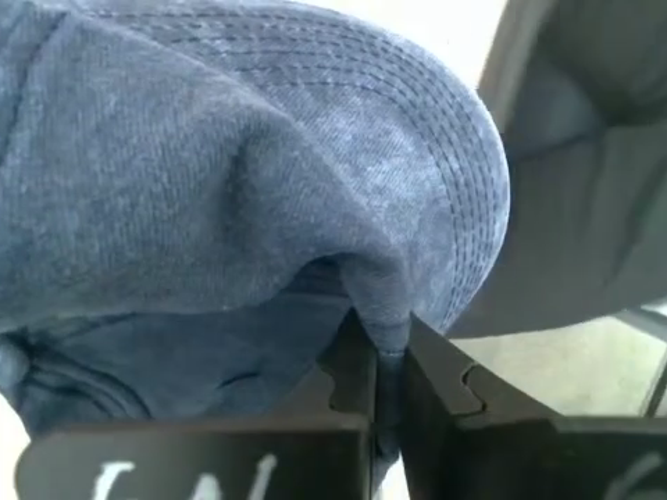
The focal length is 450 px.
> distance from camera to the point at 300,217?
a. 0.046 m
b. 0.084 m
b
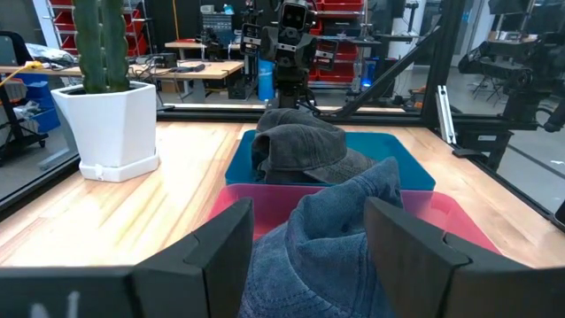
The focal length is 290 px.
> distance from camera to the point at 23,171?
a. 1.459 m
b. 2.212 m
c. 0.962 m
b
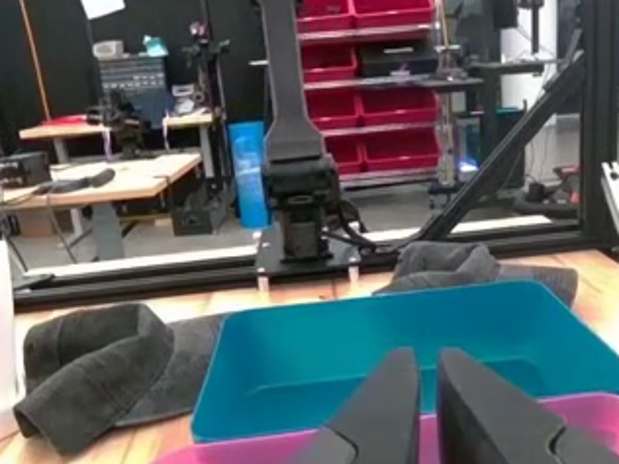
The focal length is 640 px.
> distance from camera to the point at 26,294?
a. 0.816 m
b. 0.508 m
a
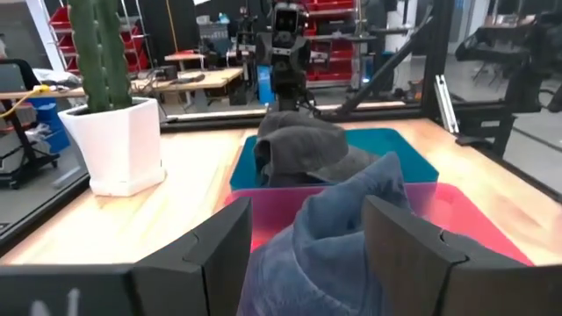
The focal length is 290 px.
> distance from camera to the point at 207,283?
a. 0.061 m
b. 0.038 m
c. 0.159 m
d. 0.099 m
a
